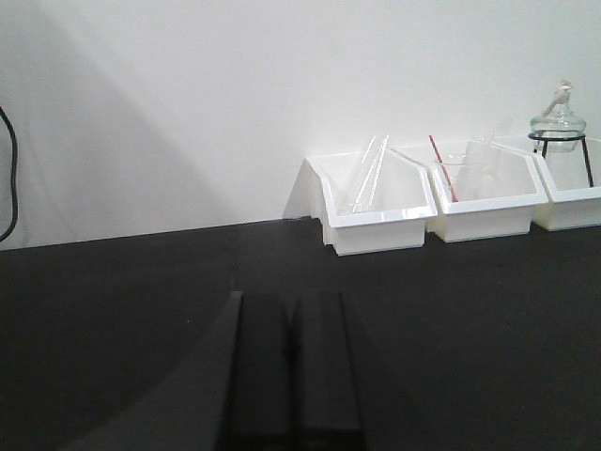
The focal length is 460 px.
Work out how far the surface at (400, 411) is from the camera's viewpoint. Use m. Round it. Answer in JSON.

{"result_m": 0.07}

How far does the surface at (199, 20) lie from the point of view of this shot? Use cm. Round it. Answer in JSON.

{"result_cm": 76}

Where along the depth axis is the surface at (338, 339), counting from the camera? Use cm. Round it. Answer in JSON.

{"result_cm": 9}

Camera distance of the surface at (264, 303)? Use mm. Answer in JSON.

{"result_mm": 110}

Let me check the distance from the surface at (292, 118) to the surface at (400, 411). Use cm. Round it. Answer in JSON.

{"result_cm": 77}

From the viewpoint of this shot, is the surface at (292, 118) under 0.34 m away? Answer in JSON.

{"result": false}

